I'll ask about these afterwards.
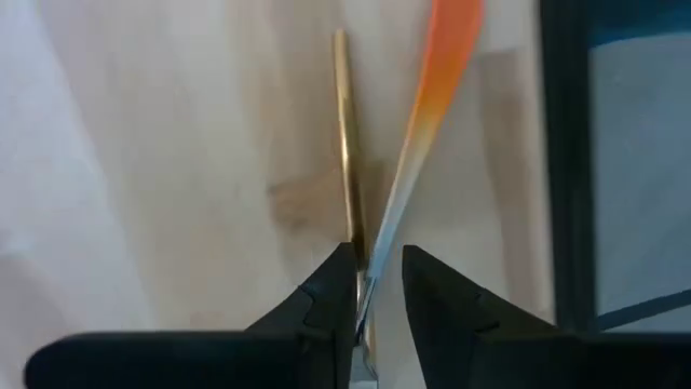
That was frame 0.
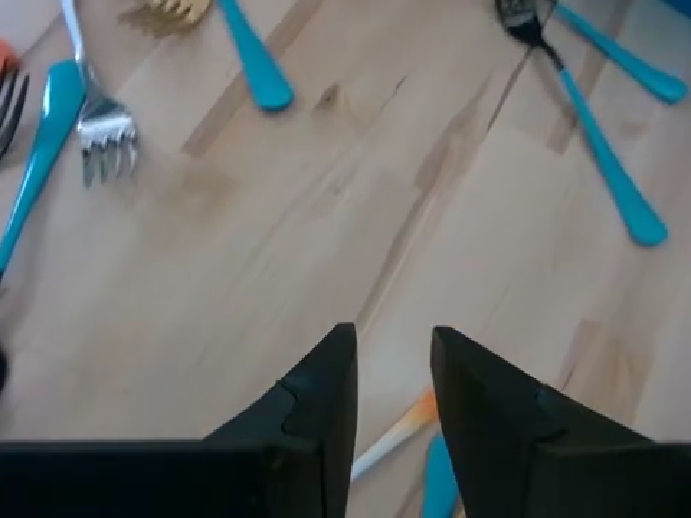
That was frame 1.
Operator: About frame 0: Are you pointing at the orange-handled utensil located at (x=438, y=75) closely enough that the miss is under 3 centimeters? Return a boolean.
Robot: false
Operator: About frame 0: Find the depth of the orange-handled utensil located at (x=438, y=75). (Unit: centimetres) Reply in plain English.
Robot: Judging by eye, the orange-handled utensil located at (x=438, y=75) is 11.0 centimeters from the camera.
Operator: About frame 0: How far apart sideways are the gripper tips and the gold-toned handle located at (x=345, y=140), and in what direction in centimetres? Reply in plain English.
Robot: Laterally, the gold-toned handle located at (x=345, y=140) lies away from the gripper tips by 1.1 centimeters to the left.
